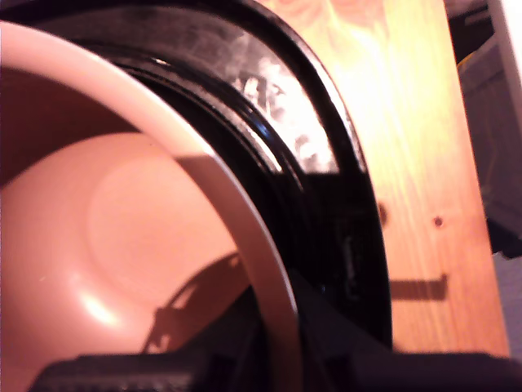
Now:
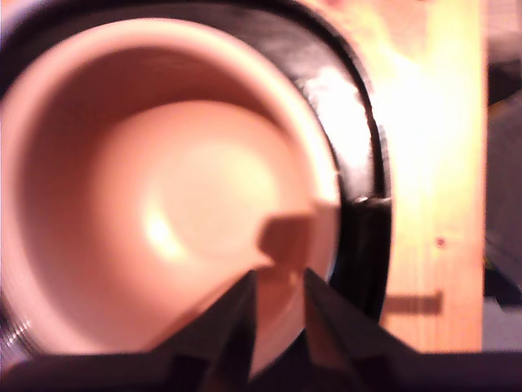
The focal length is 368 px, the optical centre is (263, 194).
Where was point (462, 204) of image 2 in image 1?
[454, 176]
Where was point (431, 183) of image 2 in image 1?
[416, 160]
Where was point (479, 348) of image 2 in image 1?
[500, 325]
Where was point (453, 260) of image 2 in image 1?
[456, 238]
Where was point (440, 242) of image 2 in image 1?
[438, 222]
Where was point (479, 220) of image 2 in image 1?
[474, 190]
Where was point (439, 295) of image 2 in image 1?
[446, 277]
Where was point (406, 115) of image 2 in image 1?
[376, 91]
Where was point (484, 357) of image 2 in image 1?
on the gripper
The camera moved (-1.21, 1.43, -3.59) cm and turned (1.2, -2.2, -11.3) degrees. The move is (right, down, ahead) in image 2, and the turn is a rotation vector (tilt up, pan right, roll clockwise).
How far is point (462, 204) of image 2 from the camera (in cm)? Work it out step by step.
In image 1: (454, 176)
Lens distortion: small
Without the rotation = (454, 176) rotated by (-1.2, 2.2, 11.3) degrees = (471, 223)
Shift in y = 223 - 204 = 19 px
Pixels from centre = 223 - 194 = 29 px
Depth = (focal length × move down - pixels from centre × move ahead) / shift = (368 × 1.43 - 29 × (-3.59)) / 19 = (526.24 - (-104.11)) / 19 = 630.35 / 19 = 33.2 cm
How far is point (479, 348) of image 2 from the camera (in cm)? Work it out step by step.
In image 1: (500, 325)
Lens distortion: small
Without the rotation = (500, 325) rotated by (-1.2, 2.2, 11.3) degrees = (490, 384)
Shift in y = 384 - 348 = 36 px
Pixels from centre = 384 - 194 = 190 px
Depth = (focal length × move down - pixels from centre × move ahead) / shift = (368 × 1.43 - 190 × (-3.59)) / 36 = (526.24 - (-682.1)) / 36 = 1208.34 / 36 = 33.6 cm
